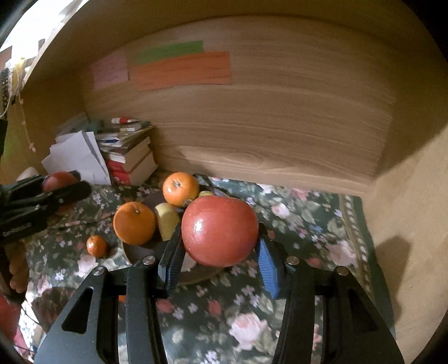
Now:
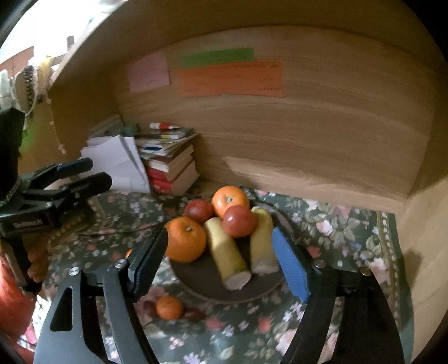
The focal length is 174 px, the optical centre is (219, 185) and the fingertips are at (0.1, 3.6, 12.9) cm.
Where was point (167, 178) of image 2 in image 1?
[125, 169]
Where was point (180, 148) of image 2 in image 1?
[137, 139]
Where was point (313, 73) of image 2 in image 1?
[261, 58]
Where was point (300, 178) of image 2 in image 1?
[253, 162]
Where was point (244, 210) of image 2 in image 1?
[193, 194]
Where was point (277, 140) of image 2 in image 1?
[229, 127]
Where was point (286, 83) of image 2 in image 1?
[234, 70]
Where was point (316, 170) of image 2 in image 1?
[268, 154]
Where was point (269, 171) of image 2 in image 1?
[222, 158]
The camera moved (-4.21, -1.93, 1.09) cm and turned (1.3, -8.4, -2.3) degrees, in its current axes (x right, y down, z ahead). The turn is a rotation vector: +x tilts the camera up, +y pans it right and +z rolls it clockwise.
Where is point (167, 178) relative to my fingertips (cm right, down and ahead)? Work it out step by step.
Match in image 1: (125, 169)
Lens distortion: too large to triangulate
Depth: about 34.4 cm
Right of the camera: about -10.5 cm
Down from the camera: about -1.5 cm
Offset = (right, down, depth) - fingertips = (-10.5, -1.5, 34.4) - (0.1, 3.6, 12.9) = (-10.6, -5.1, 21.5) cm
Between the fingers? no
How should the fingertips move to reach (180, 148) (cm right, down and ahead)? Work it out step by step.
Match in image 1: (137, 139)
Lens distortion: too large to triangulate
Depth: about 34.2 cm
Right of the camera: about -7.8 cm
Down from the camera: about -7.6 cm
Offset = (right, down, depth) - fingertips = (-7.8, -7.6, 34.2) - (0.1, 3.6, 12.9) = (-7.9, -11.2, 21.3) cm
Between the fingers? no
